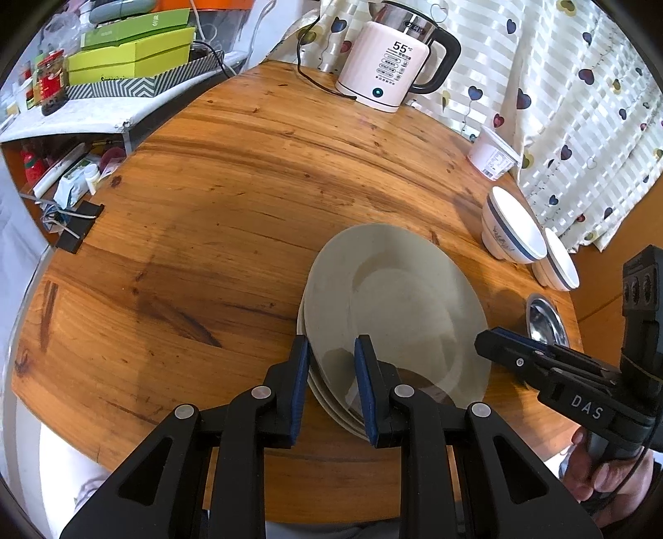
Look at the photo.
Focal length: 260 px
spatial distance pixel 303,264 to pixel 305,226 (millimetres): 37
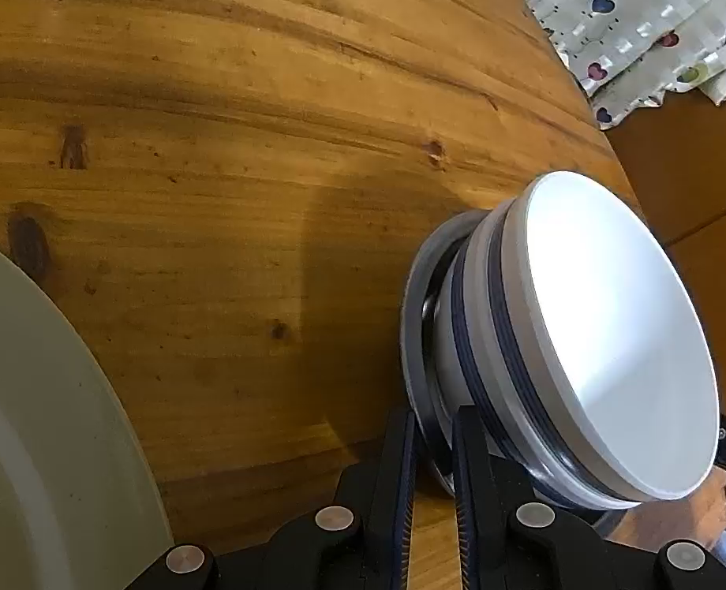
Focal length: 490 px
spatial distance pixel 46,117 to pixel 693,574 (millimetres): 211
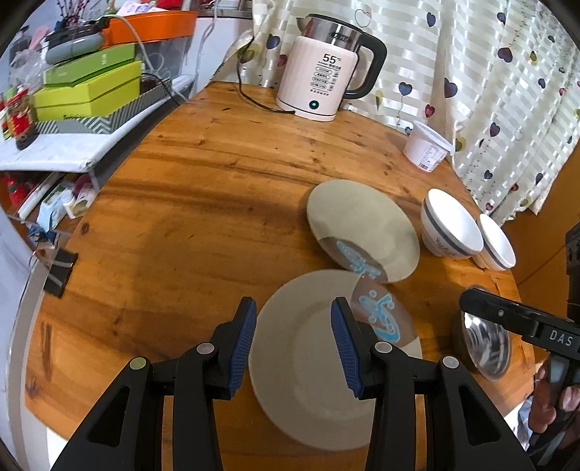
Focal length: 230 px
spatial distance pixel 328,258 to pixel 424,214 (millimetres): 146
